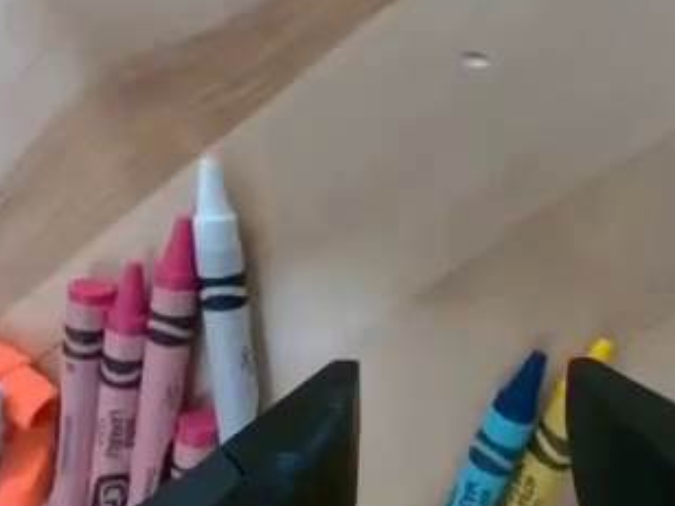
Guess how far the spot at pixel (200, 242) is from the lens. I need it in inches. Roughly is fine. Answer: About 5in from the camera.
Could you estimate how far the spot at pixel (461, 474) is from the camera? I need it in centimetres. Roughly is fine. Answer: The spot at pixel (461, 474) sits about 13cm away.
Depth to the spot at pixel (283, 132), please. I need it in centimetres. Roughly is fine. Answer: 13cm or so.
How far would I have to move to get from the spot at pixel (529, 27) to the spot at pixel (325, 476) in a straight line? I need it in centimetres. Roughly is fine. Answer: Roughly 8cm in a straight line.
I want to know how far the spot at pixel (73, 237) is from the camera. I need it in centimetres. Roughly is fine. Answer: Estimated at 14cm.
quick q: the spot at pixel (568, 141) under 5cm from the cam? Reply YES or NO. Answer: NO
